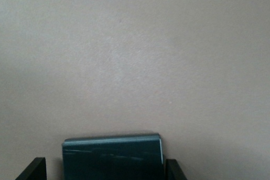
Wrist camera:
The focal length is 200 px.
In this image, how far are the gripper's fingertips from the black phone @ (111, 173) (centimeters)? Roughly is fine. Approx. 2 cm
